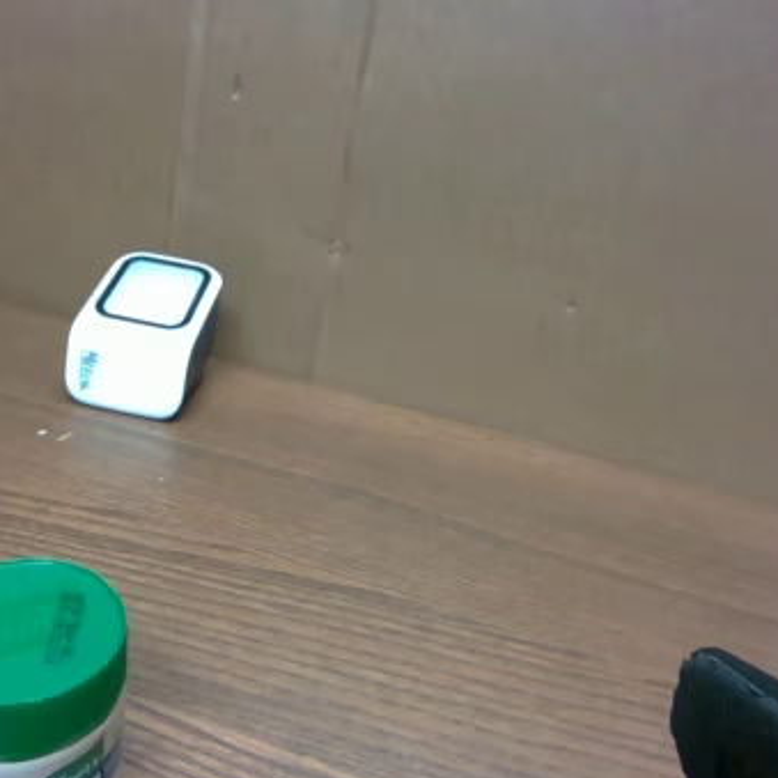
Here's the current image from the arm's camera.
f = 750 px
Given the gripper's current pointing direction, how far ahead of the fingertips is the jar?
Answer: About 11.5 centimetres along the axis.
Say whether the jar is left of the gripper. Reply YES or NO.
Answer: YES
